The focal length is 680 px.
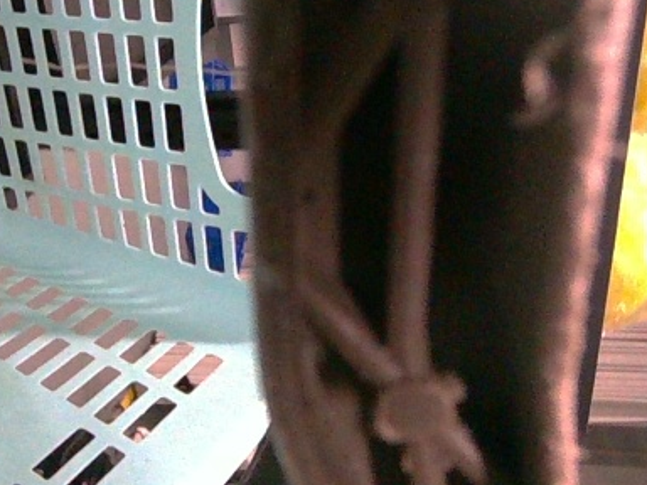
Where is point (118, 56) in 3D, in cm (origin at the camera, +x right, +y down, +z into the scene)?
(-8.7, -7.9, 27.7)

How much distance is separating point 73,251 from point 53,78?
88 millimetres

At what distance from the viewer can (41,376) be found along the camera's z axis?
0.27m

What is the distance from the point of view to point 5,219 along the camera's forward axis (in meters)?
0.35

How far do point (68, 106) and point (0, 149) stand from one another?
0.206 ft

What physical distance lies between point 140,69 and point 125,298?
0.344 ft

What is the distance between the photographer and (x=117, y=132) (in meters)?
0.30

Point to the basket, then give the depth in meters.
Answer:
[100, 462], 0.238 meters

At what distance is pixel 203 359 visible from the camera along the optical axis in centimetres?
27.8

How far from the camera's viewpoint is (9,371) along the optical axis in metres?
0.27

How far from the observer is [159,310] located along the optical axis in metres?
0.30

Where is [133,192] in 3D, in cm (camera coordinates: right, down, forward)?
(-8.9, -2.3, 31.1)

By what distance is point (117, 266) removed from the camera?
0.33m

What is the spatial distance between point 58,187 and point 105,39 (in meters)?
0.08

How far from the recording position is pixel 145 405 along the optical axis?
10.18 inches
